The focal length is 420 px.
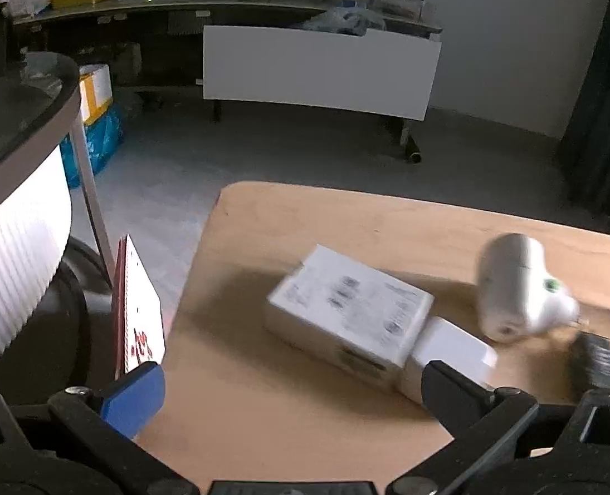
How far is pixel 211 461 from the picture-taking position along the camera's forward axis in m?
0.174

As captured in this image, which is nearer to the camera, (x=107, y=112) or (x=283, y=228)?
(x=283, y=228)

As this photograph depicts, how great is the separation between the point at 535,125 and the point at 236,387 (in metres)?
1.609

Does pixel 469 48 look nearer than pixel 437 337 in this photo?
No

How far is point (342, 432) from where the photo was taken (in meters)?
0.192

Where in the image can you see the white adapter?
(450, 359)

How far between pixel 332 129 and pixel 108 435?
1.295m

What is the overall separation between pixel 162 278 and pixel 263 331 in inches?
22.61

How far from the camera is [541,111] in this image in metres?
1.361

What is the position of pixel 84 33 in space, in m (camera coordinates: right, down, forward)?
(-0.629, -0.636, 0.983)

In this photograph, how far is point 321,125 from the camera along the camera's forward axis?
51.32 inches

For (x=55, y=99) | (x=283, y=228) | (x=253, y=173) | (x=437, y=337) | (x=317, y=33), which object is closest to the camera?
(x=437, y=337)

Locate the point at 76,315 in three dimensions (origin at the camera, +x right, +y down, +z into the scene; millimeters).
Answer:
(-385, 110, 628)

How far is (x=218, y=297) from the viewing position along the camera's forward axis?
0.256 m

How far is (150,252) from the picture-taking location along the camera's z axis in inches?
31.82

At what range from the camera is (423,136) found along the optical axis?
133.4cm

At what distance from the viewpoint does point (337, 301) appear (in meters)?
0.228

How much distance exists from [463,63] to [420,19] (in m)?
0.361
